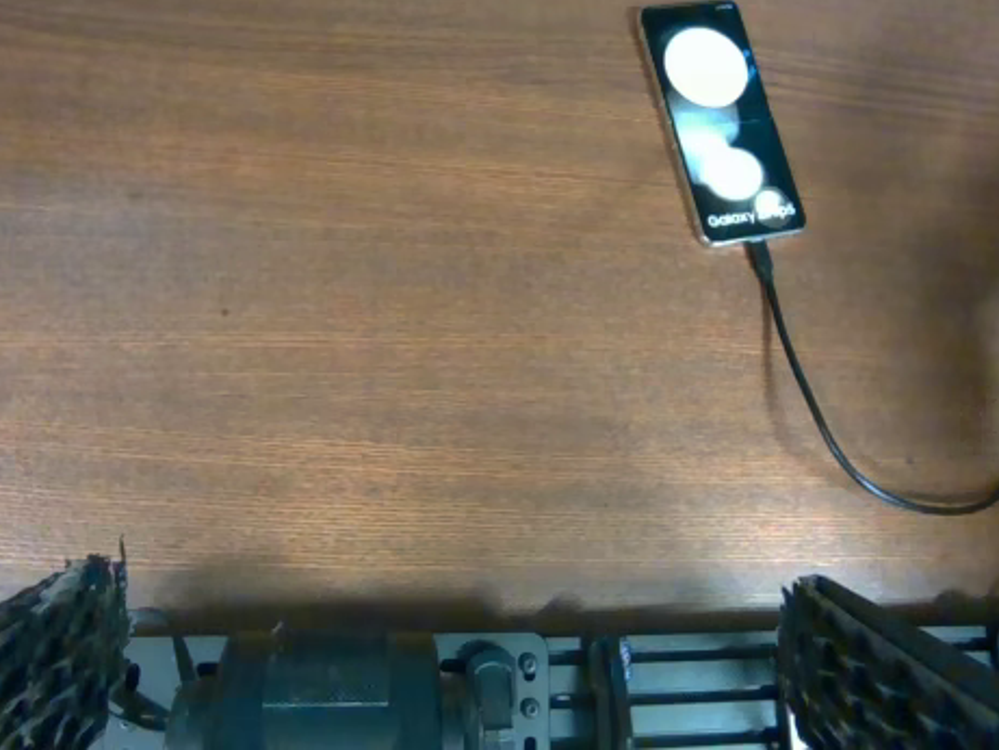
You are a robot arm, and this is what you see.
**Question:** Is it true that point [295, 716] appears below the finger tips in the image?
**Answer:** Yes.

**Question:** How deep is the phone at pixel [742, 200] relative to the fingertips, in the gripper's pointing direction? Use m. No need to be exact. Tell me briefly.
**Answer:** 0.36 metres forward.

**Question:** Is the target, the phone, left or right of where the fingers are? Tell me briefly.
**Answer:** My answer: right.

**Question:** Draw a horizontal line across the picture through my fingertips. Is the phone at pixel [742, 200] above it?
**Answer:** Yes.

